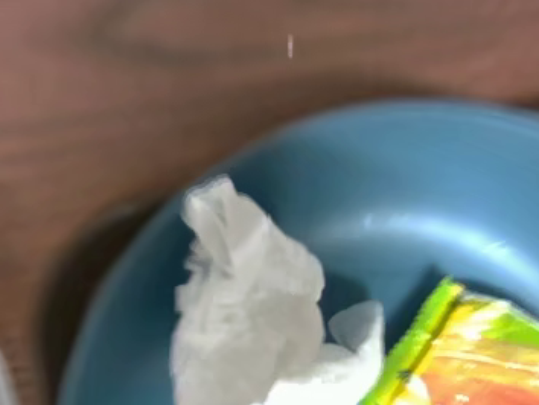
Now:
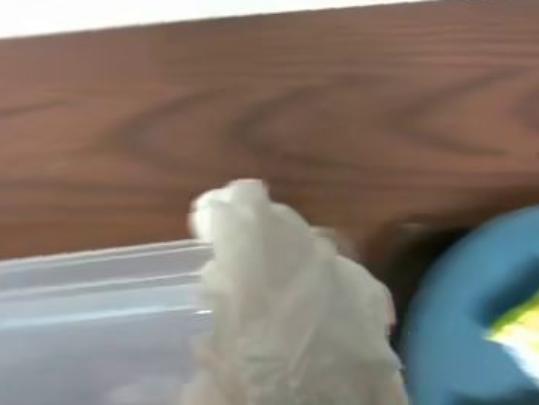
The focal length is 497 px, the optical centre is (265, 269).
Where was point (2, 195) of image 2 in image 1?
out of view
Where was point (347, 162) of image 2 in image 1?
[18, 113]
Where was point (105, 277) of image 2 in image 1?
out of view
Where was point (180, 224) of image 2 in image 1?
out of view
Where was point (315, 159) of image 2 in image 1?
out of view
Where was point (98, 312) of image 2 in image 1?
out of view
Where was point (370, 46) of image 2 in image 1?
out of view
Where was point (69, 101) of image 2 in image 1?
out of view
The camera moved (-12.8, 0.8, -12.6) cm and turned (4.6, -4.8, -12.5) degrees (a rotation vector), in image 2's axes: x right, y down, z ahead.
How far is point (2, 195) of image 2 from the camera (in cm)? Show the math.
Same point in image 1: out of view, so can't triangulate
Estimated depth ≈ 35.6 cm
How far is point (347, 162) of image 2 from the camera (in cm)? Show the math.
Same point in image 1: (18, 113)
Lens distortion: small
Corrected for the turn = (18, 113) rotated by (-4.6, 4.8, 12.5) degrees = (106, 118)
Shift in x = 106 - 347 = -241 px
Pixels from centre = 106 - 265 = -159 px
Depth = (focal length × move right - pixels from centre × move ahead) / shift = (497 × (-12.8) - (-159) × (-12.6)) / (-241) = (-6361.6 - 2003.4) / (-241) = -8365 / (-241) = 34.7 cm
